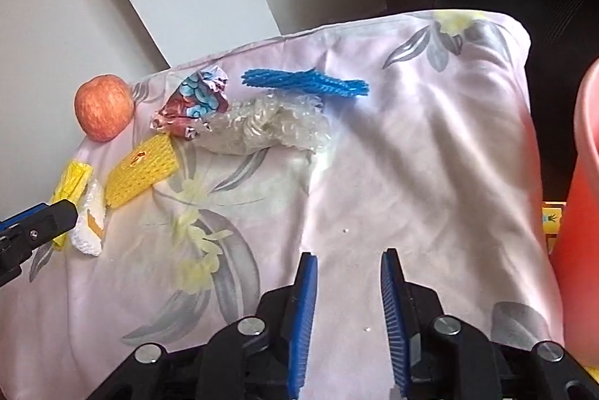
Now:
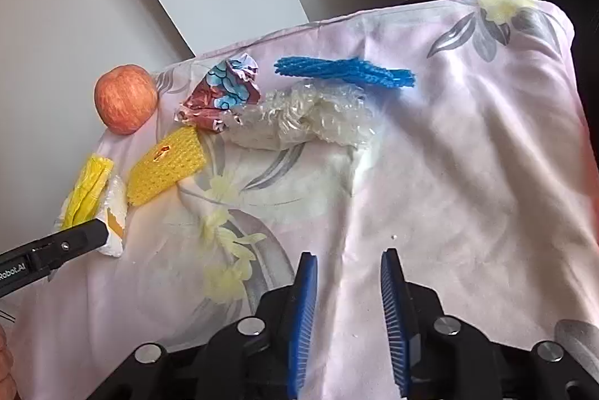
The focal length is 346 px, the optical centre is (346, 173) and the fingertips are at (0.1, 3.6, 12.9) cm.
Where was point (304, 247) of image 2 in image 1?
[266, 241]
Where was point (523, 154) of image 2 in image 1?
[465, 154]
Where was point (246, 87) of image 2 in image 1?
[216, 97]
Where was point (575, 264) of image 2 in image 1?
[511, 251]
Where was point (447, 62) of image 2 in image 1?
[400, 72]
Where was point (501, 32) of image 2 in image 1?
[454, 43]
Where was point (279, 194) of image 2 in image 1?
[244, 195]
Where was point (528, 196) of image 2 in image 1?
[467, 191]
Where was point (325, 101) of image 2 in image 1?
[285, 109]
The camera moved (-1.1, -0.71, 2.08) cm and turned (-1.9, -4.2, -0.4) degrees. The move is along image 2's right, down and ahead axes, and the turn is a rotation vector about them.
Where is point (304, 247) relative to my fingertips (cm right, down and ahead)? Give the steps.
Same point in image 1: (266, 241)
Lens distortion: small
With the camera's turn undone = (266, 241) rotated by (1.9, 4.2, 0.4) degrees = (292, 228)
Shift in y = 228 - 247 = -19 px
Pixels from centre = 228 - 173 = 55 px
Depth = (focal length * move down - pixels from centre * move ahead) / shift = (346 * (-0.71) - 55 * 2.08) / (-19) = (-245.66 - 114.4) / (-19) = -360.06 / (-19) = 19.0 cm
Right of the camera: about -2.4 cm
Down from the camera: about 4.2 cm
From the fingertips = (right, down, depth) - fingertips = (-2.4, 4.2, 19.0) - (0.1, 3.6, 12.9) = (-2.5, 0.6, 6.1) cm
Between the fingers? no
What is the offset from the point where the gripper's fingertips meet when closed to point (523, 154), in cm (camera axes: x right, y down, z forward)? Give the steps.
Same point in image 1: (465, 154)
Lens distortion: too large to triangulate
Depth by eye: about 16.8 cm
Right of the camera: about 9.5 cm
Down from the camera: about -1.0 cm
From the fingertips = (right, down, depth) - fingertips = (9.5, -1.0, 16.8) - (0.1, 3.6, 12.9) = (9.4, -4.6, 3.9) cm
Between the fingers? no
